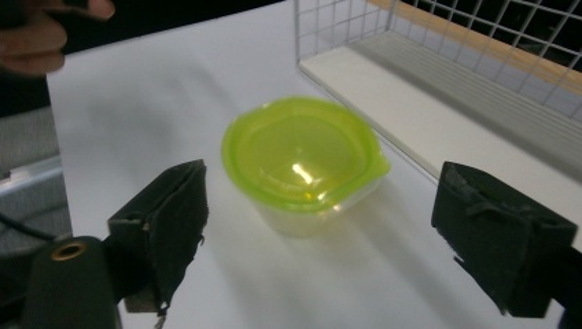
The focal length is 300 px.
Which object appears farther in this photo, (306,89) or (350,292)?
(306,89)

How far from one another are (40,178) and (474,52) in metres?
1.391

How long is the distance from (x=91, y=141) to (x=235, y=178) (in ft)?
0.684

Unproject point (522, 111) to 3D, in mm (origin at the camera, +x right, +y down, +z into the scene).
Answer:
(229, -52, 292)

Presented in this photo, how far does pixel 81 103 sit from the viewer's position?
1.132 feet

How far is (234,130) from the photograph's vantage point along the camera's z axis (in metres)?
0.213

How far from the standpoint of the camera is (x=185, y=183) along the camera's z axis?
80 mm

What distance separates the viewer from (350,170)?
19.1cm

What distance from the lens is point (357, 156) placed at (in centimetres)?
19.7

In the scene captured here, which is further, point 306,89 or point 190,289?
point 306,89

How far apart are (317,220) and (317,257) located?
0.030m

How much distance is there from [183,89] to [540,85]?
41.2 centimetres

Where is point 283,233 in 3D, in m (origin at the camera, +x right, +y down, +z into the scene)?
(-0.005, 0.053, 0.226)

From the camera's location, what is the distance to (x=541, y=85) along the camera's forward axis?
33.5cm

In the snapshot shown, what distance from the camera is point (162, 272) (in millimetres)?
69

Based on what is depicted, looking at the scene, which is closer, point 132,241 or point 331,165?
point 132,241

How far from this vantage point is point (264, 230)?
228 mm
